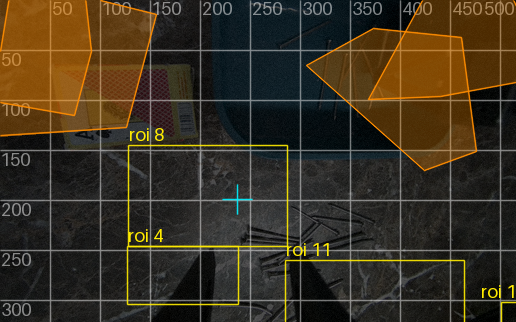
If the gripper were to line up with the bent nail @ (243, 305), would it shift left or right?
left
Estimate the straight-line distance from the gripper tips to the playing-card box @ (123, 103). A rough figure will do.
about 16cm
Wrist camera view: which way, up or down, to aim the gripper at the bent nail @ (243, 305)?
down
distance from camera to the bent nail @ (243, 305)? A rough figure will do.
about 22cm
